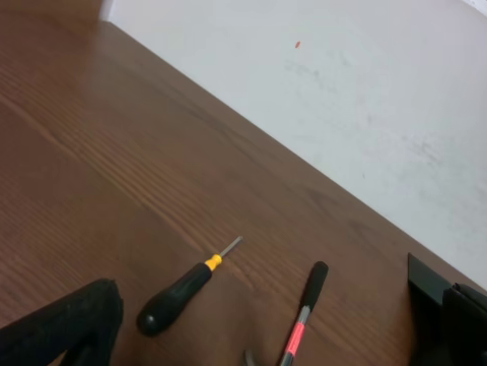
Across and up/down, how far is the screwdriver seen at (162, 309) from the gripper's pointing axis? 88 mm left; 117 mm down
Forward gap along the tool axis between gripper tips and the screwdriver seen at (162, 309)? approximately 105 mm
